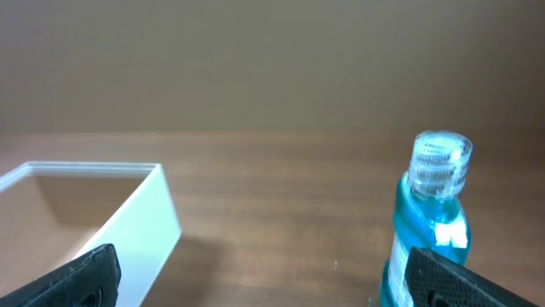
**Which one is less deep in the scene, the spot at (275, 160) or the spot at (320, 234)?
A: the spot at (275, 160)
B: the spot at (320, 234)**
B

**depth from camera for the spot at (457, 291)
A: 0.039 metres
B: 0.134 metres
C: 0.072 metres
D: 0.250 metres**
C

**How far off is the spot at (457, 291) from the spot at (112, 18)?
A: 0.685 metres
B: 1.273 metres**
A

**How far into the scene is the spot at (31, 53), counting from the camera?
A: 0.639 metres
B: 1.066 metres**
A

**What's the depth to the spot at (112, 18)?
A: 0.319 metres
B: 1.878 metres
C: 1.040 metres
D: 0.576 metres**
D

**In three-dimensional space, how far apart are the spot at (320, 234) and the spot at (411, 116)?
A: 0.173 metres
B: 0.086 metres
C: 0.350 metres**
C

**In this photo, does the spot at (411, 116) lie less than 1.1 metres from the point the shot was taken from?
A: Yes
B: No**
A

